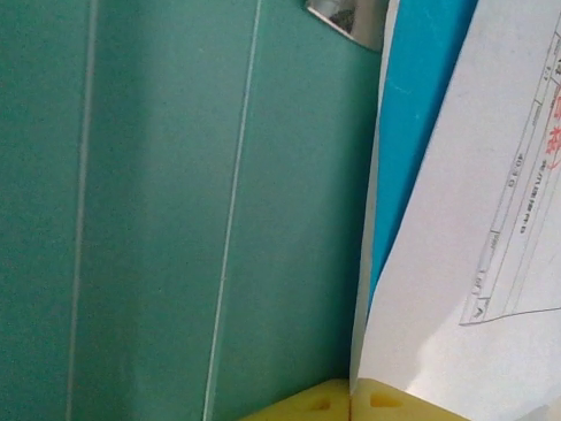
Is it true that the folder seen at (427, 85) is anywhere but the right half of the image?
no

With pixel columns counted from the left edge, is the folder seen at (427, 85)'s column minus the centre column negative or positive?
positive

